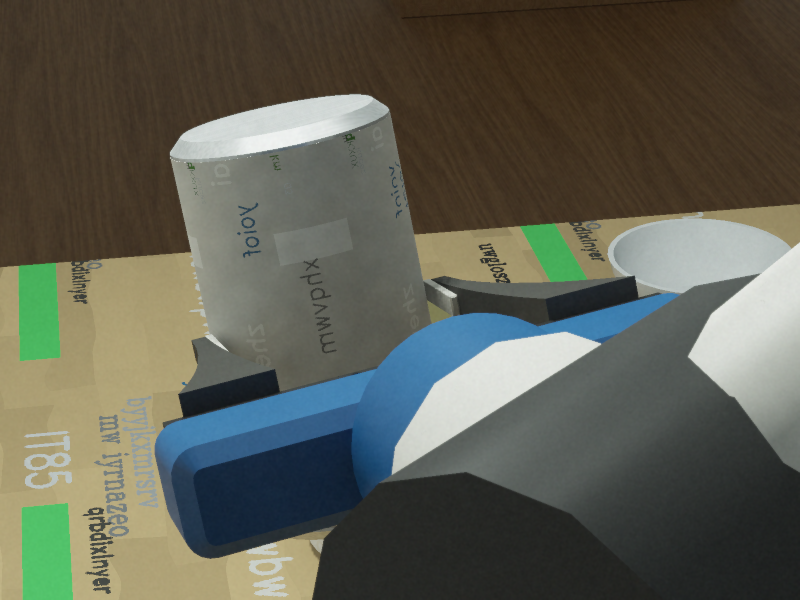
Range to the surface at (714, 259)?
Estimated at 1.167m.
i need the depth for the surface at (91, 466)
I'd estimate 0.999m.
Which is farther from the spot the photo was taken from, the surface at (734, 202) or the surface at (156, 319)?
I'd go with the surface at (734, 202).
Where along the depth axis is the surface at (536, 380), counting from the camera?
Around 0.407m.
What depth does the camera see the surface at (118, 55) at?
Roughly 3.443m.
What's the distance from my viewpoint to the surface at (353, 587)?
It's 0.359m away.
